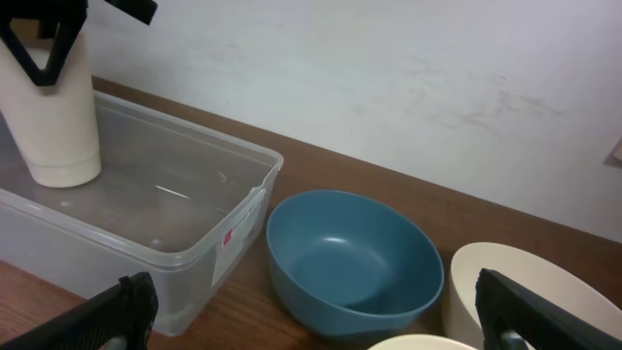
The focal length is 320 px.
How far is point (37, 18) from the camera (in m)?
0.246
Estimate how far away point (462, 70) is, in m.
0.527
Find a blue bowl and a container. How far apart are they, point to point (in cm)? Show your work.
Blue bowl: at (357, 276), depth ≈ 34.5 cm
Container: at (162, 219), depth ≈ 36.0 cm
Offset in the image plane ≈ 22.8 cm
Depth offset = 36.0 − 34.5 = 1.5 cm
Distance = √(offset in the image plane² + depth offset²) = √(22.8² + 1.5²) = 22.8 cm
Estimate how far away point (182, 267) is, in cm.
19.7
